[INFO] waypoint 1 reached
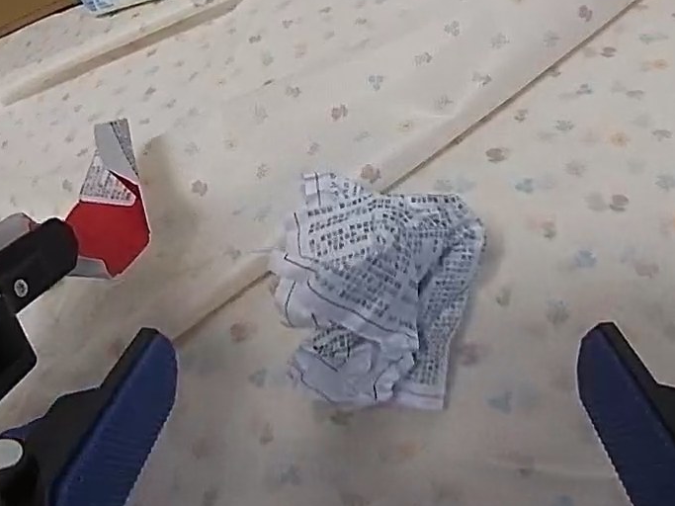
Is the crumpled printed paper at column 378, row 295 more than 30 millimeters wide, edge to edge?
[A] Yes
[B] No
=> A
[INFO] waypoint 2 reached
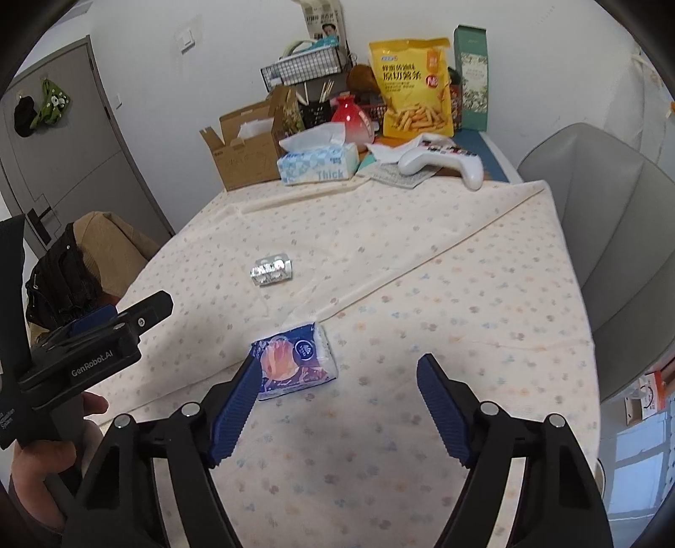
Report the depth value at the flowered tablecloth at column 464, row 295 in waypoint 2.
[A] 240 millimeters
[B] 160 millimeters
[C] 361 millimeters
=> A
